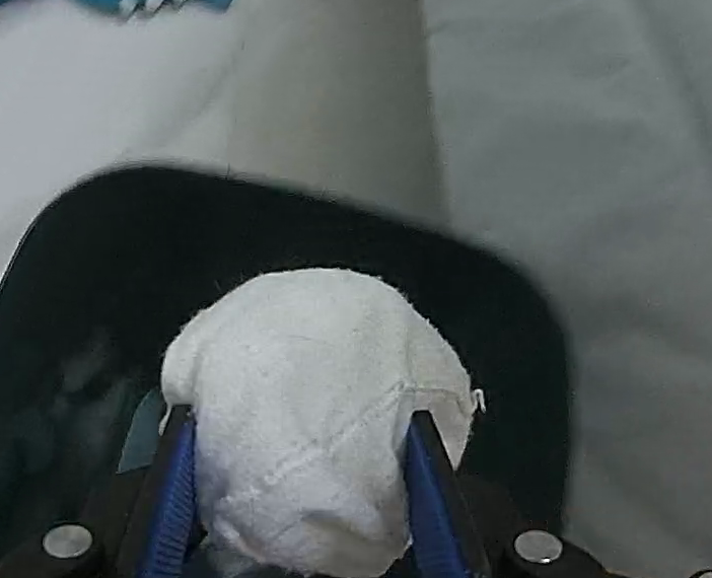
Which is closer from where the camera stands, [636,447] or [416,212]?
[636,447]

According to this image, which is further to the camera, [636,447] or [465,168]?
[465,168]

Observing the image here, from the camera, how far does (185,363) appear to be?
12.5cm

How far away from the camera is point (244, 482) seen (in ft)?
0.357

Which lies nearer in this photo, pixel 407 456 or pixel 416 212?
pixel 407 456

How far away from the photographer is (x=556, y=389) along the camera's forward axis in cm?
23.7

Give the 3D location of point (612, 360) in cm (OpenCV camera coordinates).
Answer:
(9.1, 2.6, 20.8)

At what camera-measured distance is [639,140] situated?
197mm

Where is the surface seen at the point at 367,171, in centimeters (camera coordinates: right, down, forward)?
(1.2, -11.0, 58.3)

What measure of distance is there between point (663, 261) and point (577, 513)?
95 mm

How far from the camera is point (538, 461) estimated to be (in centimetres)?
23.9

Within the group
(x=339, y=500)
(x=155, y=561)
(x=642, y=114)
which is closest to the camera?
(x=155, y=561)

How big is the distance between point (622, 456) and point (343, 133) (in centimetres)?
46.2

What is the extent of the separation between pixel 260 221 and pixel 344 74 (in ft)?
1.365

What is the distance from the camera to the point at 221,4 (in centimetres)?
61.4

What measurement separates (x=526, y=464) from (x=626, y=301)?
8.4 cm

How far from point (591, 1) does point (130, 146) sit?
437 millimetres

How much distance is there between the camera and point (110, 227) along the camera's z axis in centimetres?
24.0

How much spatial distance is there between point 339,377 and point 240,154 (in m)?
0.473

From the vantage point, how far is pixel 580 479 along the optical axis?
8.39 inches

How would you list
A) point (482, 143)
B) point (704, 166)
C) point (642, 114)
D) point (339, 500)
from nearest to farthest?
point (339, 500) → point (704, 166) → point (642, 114) → point (482, 143)

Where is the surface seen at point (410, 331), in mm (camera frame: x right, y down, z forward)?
(12, 9, 136)

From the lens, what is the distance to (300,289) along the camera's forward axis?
135 millimetres
